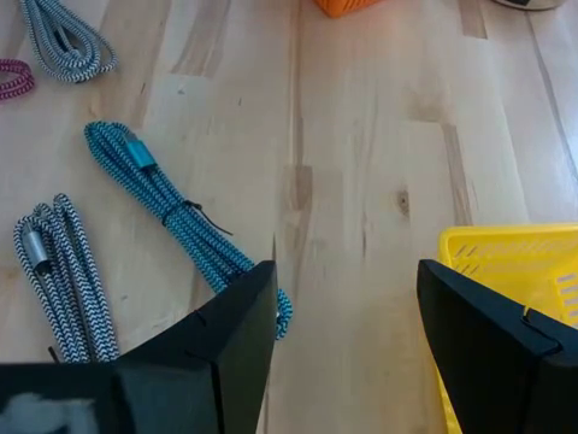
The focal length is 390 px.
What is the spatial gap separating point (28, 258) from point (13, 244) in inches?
0.65

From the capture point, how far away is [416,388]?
21.0 cm

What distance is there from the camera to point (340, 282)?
0.753 feet

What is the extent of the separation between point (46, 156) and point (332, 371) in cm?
20.9

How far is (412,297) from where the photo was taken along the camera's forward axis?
0.230 m

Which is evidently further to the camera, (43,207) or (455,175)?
(455,175)

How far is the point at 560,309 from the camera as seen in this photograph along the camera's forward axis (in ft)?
0.733

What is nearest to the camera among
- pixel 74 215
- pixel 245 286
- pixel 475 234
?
pixel 245 286

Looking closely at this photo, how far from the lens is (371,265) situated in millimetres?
235

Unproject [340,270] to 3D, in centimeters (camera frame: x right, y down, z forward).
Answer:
(3.1, 3.2, 23.2)

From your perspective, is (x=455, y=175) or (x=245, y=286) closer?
(x=245, y=286)

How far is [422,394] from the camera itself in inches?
8.24

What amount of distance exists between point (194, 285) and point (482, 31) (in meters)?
0.319

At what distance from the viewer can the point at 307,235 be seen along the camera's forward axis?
0.239 meters

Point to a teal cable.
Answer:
(176, 217)

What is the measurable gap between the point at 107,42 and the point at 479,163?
276 millimetres

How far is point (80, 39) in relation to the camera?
10.53 inches

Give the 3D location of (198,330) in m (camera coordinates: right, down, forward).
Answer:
(-0.015, 0.020, 0.069)

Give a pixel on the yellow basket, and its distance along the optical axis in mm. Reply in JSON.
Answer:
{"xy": [550, 289], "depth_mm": 229}
